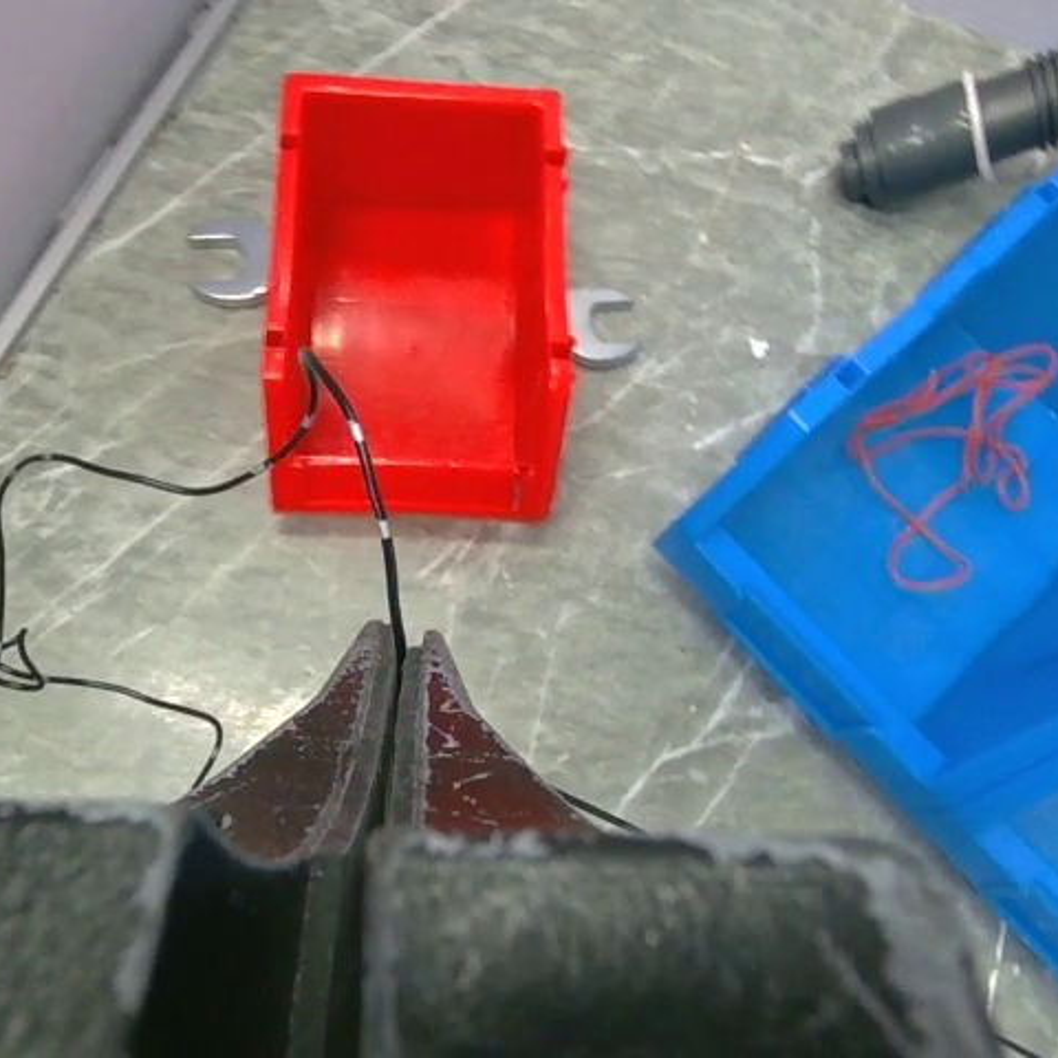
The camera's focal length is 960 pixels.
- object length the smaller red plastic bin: 183 mm.
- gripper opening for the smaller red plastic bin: 117 mm.
